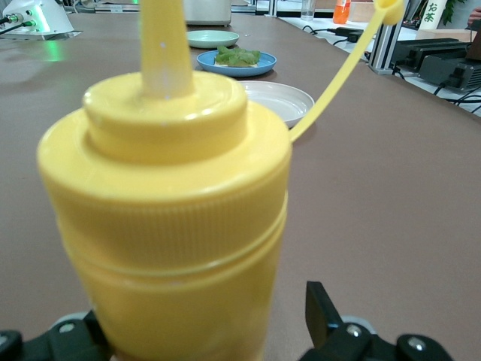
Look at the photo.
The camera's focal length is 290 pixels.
Please state the horizontal and vertical adjustment that aligns the gripper's axis with the yellow bottle @ (164, 174).
Answer: About 0.7 cm left and 7.2 cm up.
